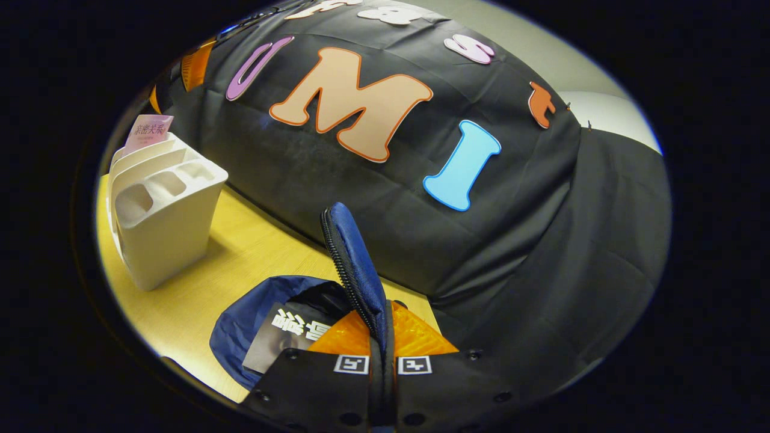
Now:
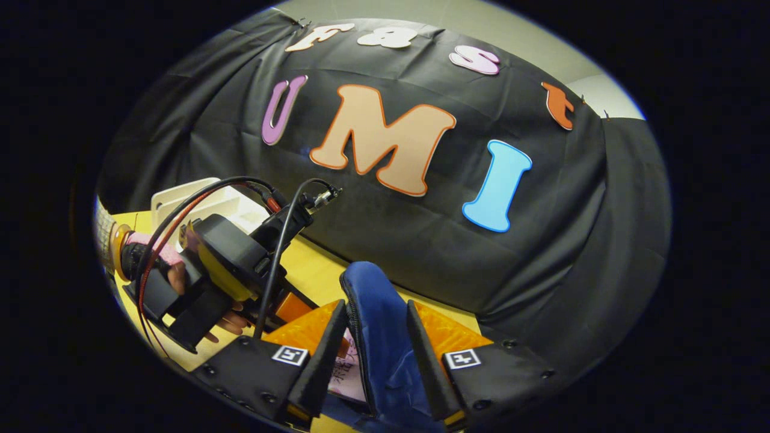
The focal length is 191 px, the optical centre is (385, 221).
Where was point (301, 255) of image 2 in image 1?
[241, 220]
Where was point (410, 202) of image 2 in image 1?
[369, 168]
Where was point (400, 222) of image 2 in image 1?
[354, 190]
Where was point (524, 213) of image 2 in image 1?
[486, 196]
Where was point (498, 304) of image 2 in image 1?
[451, 287]
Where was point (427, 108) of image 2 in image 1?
[406, 78]
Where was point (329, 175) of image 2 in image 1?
[286, 133]
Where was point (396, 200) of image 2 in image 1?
[354, 164]
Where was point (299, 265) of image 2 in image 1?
[239, 231]
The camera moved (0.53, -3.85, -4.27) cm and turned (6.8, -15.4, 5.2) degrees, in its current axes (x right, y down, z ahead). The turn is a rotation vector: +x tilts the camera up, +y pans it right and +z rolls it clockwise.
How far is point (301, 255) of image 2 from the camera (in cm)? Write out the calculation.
Same point in image 1: (241, 220)
Lens distortion: too large to triangulate
Estimated depth ≈ 59.3 cm
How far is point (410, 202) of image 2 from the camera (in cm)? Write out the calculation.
Same point in image 1: (369, 168)
Lens distortion: too large to triangulate
Estimated depth ≈ 54.6 cm
